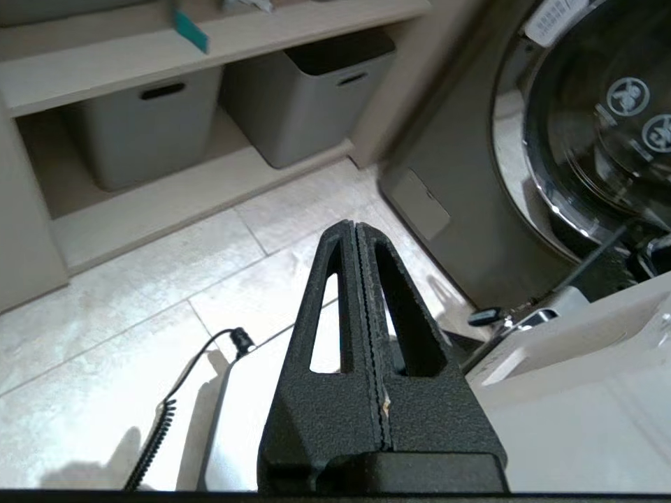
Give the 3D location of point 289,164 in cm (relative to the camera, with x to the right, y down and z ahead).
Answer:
(-11.7, -21.8, 113.2)

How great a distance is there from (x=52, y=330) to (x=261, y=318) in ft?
1.30

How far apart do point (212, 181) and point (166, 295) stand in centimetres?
28.8

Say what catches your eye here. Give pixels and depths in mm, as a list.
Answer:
- tiled floor [76, 334]: 822 mm

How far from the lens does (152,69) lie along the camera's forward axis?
1.956ft

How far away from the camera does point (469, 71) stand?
889 millimetres

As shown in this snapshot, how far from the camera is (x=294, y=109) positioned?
36.84 inches

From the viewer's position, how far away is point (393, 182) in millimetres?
1167

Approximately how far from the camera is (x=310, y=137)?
42.63 inches

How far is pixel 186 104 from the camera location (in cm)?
85.0

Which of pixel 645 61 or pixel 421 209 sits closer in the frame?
pixel 645 61

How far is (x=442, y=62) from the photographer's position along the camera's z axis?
97.6 cm

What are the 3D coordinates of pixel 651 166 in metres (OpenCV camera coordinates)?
(0.502, -0.135, 0.743)

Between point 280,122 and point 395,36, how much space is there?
307 mm

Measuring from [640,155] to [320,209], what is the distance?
662mm

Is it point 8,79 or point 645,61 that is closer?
point 8,79

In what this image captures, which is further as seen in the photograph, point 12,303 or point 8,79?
point 12,303

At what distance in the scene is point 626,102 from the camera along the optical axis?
72.8 centimetres
